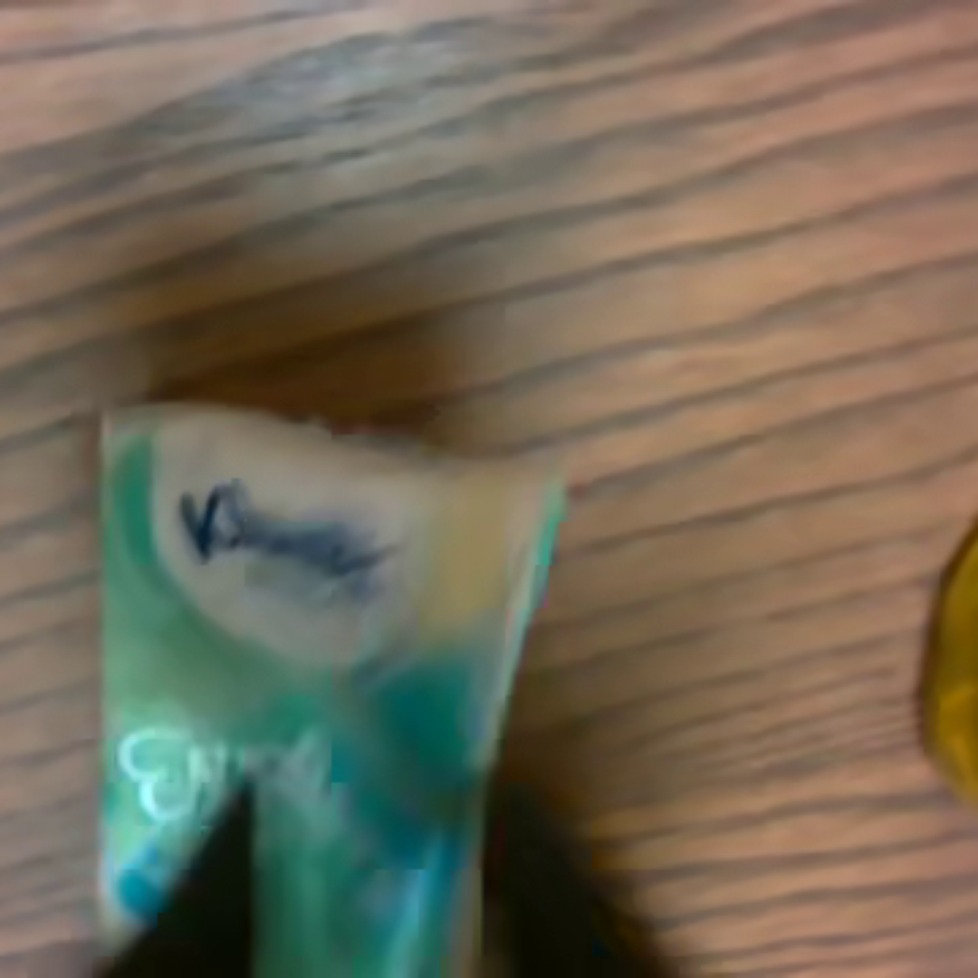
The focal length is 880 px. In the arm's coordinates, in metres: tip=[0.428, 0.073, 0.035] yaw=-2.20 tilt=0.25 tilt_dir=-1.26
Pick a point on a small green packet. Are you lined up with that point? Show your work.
Small green packet: at (324, 560)
Spot straight below the gripper: (408, 807)
Gap right in the image ≈ -0.009 m
Gap up in the image ≈ 0.027 m
Image right, in the arm's axes = (cos(yaw), sin(yaw)) = (cos(-2.20), sin(-2.20)) = (-0.589, -0.808)
Image up, in the arm's axes = (-sin(yaw), cos(yaw)) = (0.808, -0.589)
Move = gap right · image right + gap up · image up = -0.009 · (-0.589, -0.808) + 0.027 · (0.808, -0.589) = (0.027, -0.009) m
Goal = tip + move = (0.428, 0.073) + (0.027, -0.009) = (0.455, 0.064) m
Distance to move = √(0.027² + (-0.009)²) = 0.028 m
Lined up (within 0.02 m)? 0.028 ≥ 0.02, so no
